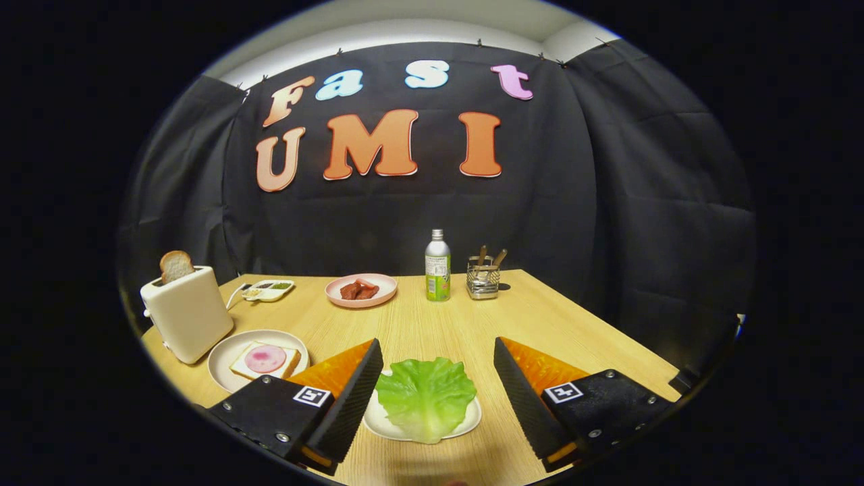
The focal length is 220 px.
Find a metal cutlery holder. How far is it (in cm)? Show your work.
Location: (484, 274)
Edges: (466, 277), (499, 277)
Size in the image = 499 - 466 = 33 px
Actual size ≈ 8.5 cm
Depth = focal length * actual size / size in the image = 220 * 8.5 / 33 = 56.7 cm
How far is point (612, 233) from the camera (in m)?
0.663
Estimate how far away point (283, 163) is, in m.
0.722
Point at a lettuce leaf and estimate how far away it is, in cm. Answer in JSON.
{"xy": [427, 392], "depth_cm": 17.1}
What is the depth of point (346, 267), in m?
0.847
